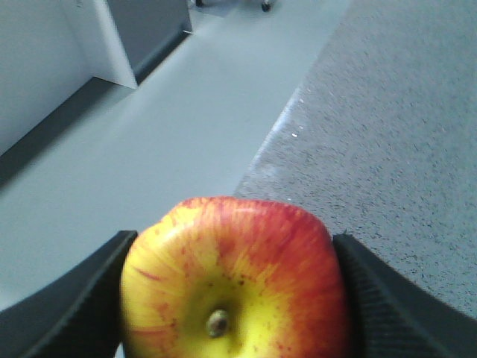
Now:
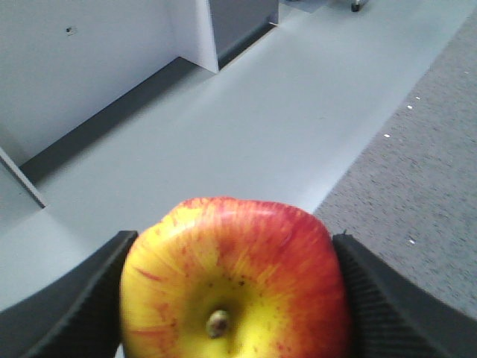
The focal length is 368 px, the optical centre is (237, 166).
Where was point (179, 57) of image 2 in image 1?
[93, 77]
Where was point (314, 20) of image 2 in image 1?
[228, 24]
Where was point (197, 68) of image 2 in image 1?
[115, 86]
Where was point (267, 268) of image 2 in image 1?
moved
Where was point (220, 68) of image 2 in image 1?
[138, 84]
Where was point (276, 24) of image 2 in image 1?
[190, 31]
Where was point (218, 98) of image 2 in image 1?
[140, 114]
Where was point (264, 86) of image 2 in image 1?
[186, 95]
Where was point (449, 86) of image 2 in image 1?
[337, 73]
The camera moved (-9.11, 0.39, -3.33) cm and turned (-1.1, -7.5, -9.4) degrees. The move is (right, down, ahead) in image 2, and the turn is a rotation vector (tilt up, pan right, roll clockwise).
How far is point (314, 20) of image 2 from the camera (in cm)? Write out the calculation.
Same point in image 1: (228, 24)
Lens distortion: small
With the camera's turn undone = (228, 24) rotated by (1.1, 7.5, 9.4) degrees = (301, 19)
Disparity in x = 301 - 314 = -13 px
Pixels from centre = 301 - 237 = 64 px
Depth = (focal length × move right - pixels from centre × move ahead) / disparity = (368 × (-9.11) - 64 × (-3.33)) / (-13) = (-3352.48 - (-213.12)) / (-13) = -3139.36 / (-13) = 241.5 cm
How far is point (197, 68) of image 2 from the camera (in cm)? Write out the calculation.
Same point in image 1: (115, 86)
Lens distortion: small
With the camera's turn undone = (115, 86) rotated by (1.1, 7.5, 9.4) degrees = (181, 67)
Disparity in x = 181 - 197 = -16 px
Pixels from centre = 181 - 237 = -56 px
Depth = (focal length × move right - pixels from centre × move ahead) / disparity = (368 × (-9.11) - (-56) × (-3.33)) / (-16) = (-3352.48 - 186.48) / (-16) = -3538.96 / (-16) = 221.2 cm
